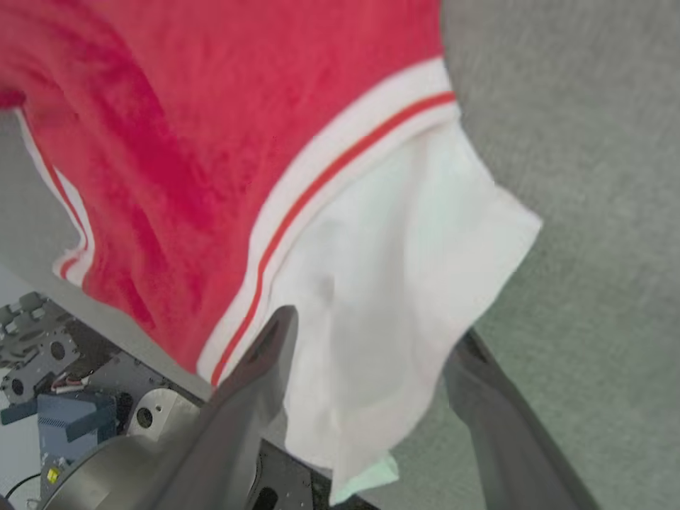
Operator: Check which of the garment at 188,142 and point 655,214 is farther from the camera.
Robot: garment at 188,142
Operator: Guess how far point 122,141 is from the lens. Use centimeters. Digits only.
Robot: 15.8
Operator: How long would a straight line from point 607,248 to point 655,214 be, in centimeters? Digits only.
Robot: 1.8
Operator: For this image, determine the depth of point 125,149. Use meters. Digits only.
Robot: 0.159
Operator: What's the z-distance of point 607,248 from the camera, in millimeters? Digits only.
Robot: 114
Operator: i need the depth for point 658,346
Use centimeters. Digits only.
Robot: 11.3
